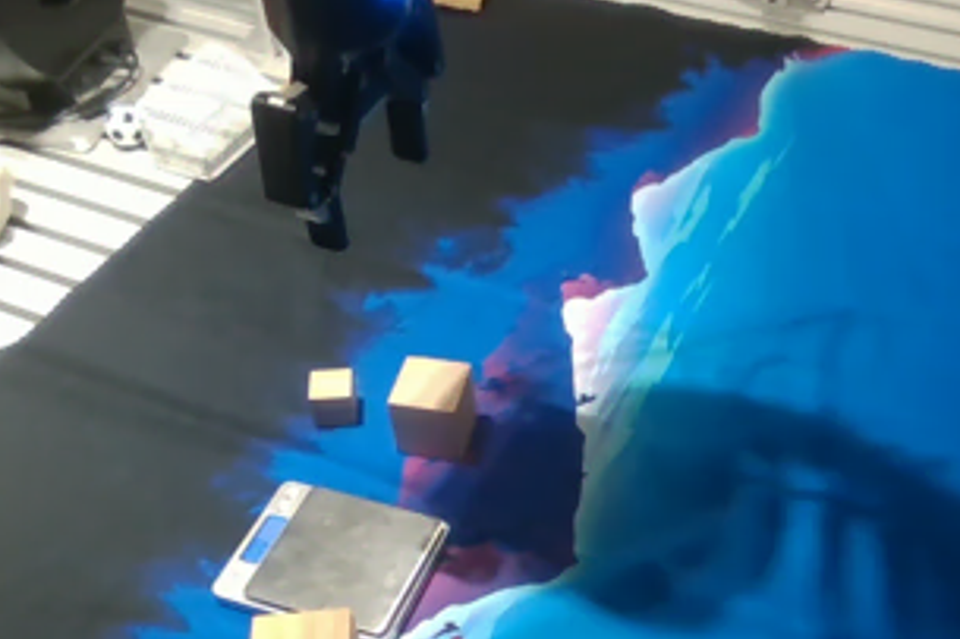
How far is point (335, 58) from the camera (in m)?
0.737
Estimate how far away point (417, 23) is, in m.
0.807
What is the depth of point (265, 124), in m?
0.730
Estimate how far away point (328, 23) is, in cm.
71.3
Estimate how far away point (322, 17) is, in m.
0.711
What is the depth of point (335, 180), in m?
0.770
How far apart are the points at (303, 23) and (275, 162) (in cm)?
7.1
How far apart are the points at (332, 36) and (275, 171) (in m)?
0.077
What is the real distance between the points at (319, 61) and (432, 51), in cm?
10.9
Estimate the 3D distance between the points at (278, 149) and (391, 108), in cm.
12.2
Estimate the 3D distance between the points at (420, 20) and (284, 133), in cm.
12.4
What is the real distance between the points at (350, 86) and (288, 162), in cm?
5.4
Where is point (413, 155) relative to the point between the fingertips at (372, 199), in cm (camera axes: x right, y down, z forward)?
2.1, -3.1, 2.2
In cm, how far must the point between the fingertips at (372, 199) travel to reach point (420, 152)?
4.4
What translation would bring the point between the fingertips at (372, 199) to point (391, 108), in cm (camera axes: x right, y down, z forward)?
1.1, -5.4, 0.3
